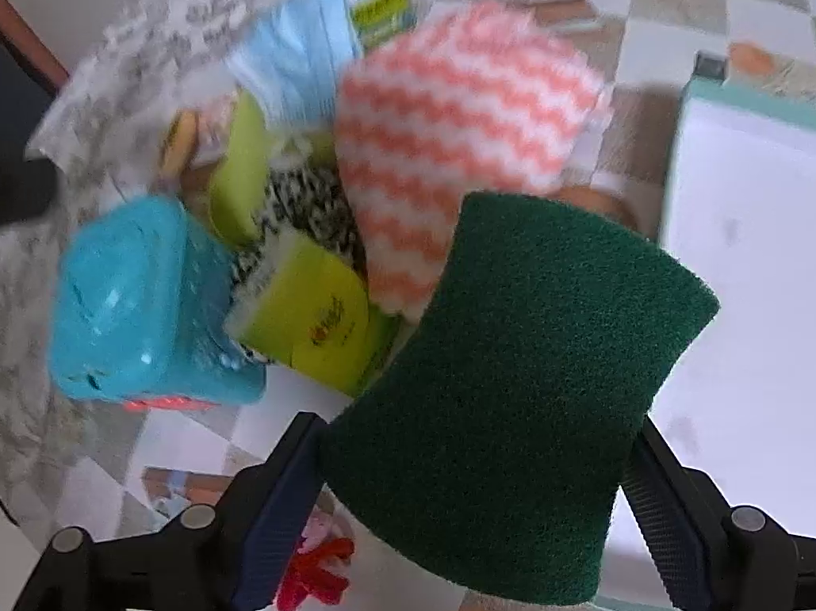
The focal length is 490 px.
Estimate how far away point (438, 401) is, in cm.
10.9
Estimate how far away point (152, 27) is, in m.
0.395
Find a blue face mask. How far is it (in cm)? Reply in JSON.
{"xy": [293, 56], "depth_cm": 22.0}
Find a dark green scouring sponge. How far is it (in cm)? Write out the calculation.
Position in the image: (522, 365)
Edges: (402, 346), (633, 444)
Apparent size = √((633 − 402)² + (444 − 346)²) = 251 px
True size ≈ 5.8 cm
Distance = focal length × true size ÷ apparent size = 490 × 5.8 ÷ 251 = 11.3 cm
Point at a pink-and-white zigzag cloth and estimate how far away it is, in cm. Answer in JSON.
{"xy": [459, 112], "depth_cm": 18.3}
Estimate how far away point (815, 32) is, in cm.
23.4
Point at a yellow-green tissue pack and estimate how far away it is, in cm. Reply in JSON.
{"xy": [324, 318], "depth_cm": 18.0}
